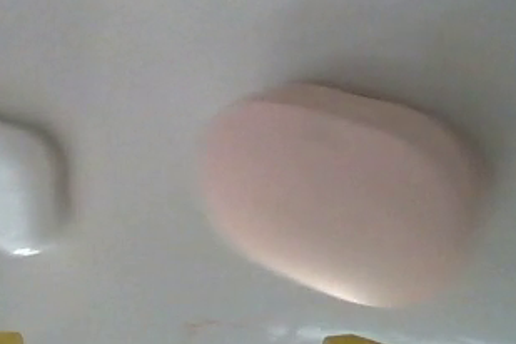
Operator: To grasp the pink case @ (344, 192), what opening width is needed in millimeters? No need to be exact.
Robot: My estimate is 59 millimetres.
Operator: Along the viewing direction, how far away is the pink case @ (344, 192) in millimeters? No need to be exact.
Robot: About 132 millimetres from the camera.
